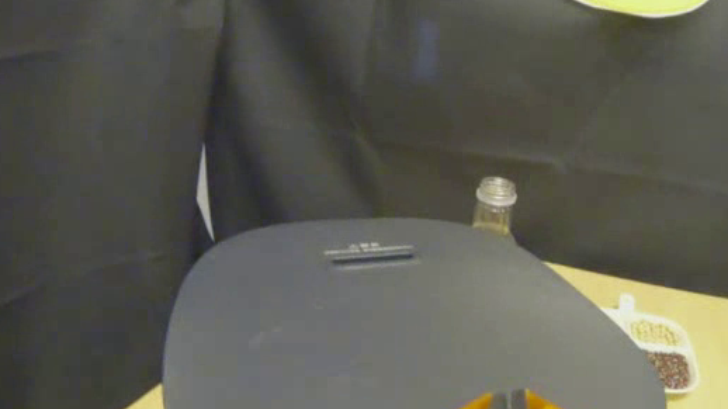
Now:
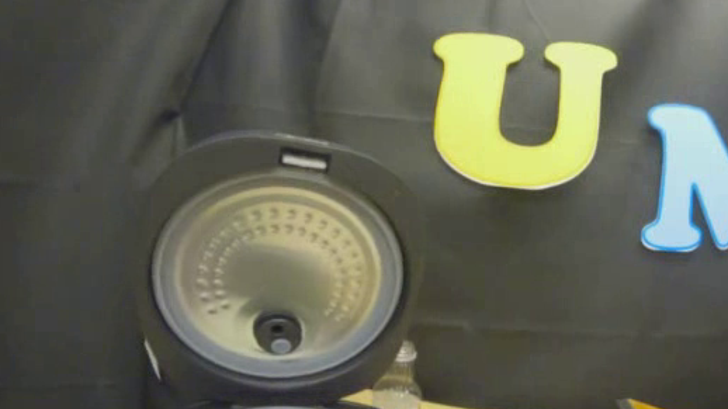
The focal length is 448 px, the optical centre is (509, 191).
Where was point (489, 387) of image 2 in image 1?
[577, 239]
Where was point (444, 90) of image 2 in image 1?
out of view
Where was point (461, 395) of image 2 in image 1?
[551, 246]
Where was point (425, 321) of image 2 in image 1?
[515, 156]
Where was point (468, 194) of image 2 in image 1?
[570, 17]
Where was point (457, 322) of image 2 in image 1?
[549, 159]
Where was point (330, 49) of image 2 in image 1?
out of view
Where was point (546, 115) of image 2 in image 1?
out of view
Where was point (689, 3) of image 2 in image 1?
out of view
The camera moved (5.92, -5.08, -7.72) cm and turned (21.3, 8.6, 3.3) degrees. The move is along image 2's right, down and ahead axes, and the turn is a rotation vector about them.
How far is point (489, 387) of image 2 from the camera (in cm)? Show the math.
Same point in image 1: (577, 239)
Lens distortion: too large to triangulate
Depth ≈ 78.4 cm
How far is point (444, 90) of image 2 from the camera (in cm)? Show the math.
Same point in image 1: out of view, so can't triangulate
Depth ≈ 84.7 cm
